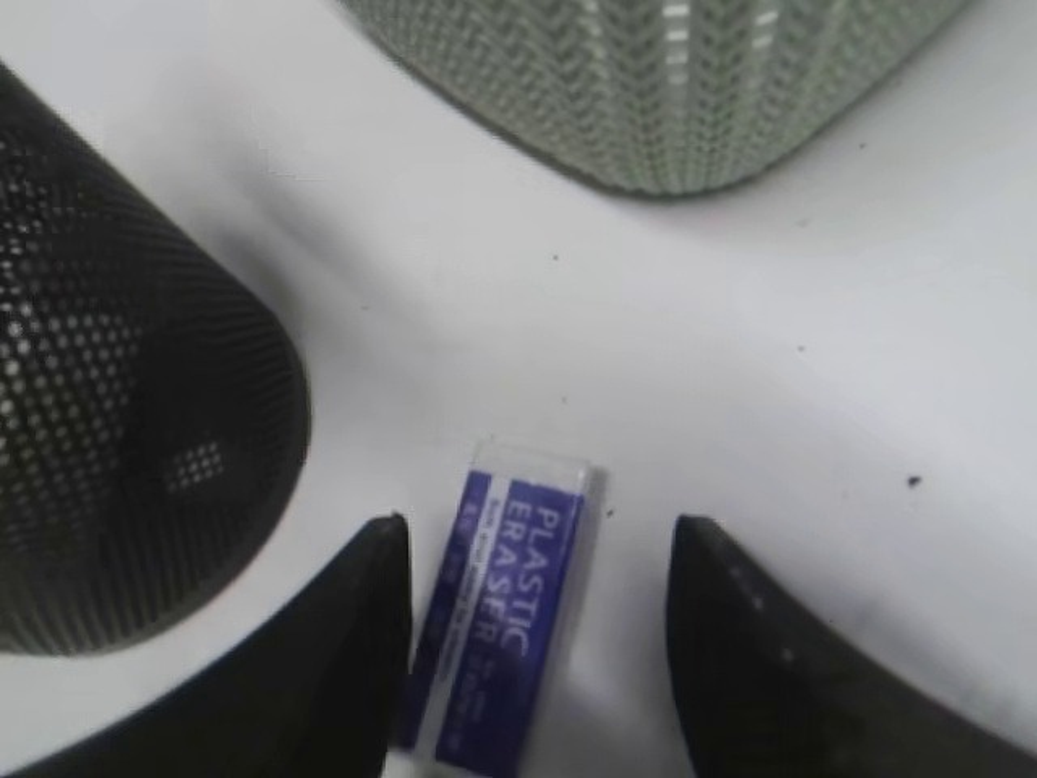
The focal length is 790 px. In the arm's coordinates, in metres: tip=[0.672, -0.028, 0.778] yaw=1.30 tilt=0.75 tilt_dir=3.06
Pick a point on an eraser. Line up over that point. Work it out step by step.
Eraser: pixel (501, 613)
Going straight down, the gripper lands at: (537, 594)
Gap right in the picture ≈ -0.005 m
Gap up in the picture ≈ -0.004 m
Picture right, in the arm's axes = (cos(yaw), sin(yaw)) = (cos(1.30), sin(1.30)) = (0.267, 0.964)
Picture up, in the arm's axes = (-sin(yaw), cos(yaw)) = (-0.964, 0.267)
Move = gap right × picture right + gap up × picture up = -0.005 × (0.267, 0.964) + (-0.004) × (-0.964, 0.267) = (0.003, -0.006) m
Target = tip + move = (0.672, -0.028) + (0.003, -0.006) = (0.675, -0.034) m
Length of the move = √(0.003² + (-0.006)²) = 0.007 m
Lined up before moving (within 0.02 m)? 0.007 < 0.02, so yes
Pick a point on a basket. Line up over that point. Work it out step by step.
Basket: pixel (648, 81)
Going straight down, the gripper lands at: (537, 594)
Gap right in the picture ≈ 0.021 m
Gap up in the picture ≈ 0.061 m
Picture right, in the arm's axes = (cos(yaw), sin(yaw)) = (cos(1.30), sin(1.30)) = (0.267, 0.964)
Picture up, in the arm's axes = (-sin(yaw), cos(yaw)) = (-0.964, 0.267)
Move = gap right × picture right + gap up × picture up = 0.021 × (0.267, 0.964) + 0.061 × (-0.964, 0.267) = (-0.053, 0.037) m
Target = tip + move = (0.672, -0.028) + (-0.053, 0.037) = (0.619, 0.009) m
Length of the move = √((-0.053)² + 0.037²) = 0.065 m
Lined up before moving (within 0.02 m)? 0.065 ≥ 0.02, so no
